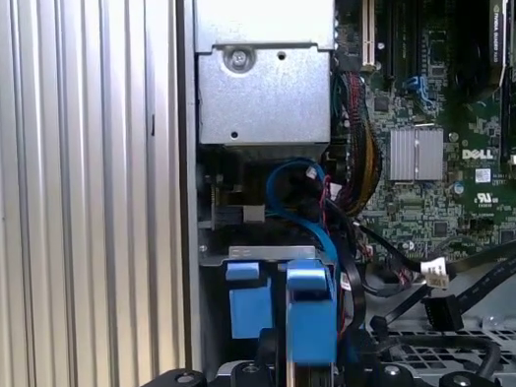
Input: Please report the distance between the lens and the small connector at pixel (442,309). Round it.
Output: 16cm
